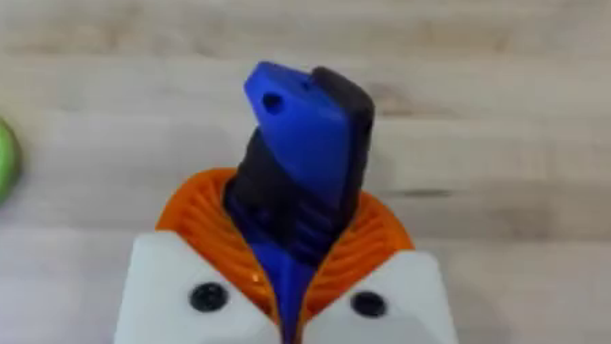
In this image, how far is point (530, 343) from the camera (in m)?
0.38

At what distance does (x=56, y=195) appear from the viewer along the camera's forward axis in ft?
1.27

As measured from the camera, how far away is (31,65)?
40.9cm

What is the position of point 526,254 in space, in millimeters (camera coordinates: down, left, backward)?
(64, -170, -392)

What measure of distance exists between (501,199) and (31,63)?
1.324ft

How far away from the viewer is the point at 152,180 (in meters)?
0.39

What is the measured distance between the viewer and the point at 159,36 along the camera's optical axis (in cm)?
41.8

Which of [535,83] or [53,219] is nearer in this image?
[53,219]

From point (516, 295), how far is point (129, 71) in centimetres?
35.7

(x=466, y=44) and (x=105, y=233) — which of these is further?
(x=466, y=44)

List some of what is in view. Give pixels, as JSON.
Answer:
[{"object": "screwdriver", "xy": [302, 157]}]

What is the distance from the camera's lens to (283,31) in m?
0.42

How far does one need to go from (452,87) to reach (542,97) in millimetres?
73

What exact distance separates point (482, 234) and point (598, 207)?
0.09 m

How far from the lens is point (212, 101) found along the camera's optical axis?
1.342 ft

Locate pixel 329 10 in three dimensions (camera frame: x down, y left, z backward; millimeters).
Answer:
(-139, -20, -428)

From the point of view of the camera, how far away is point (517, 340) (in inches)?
14.87
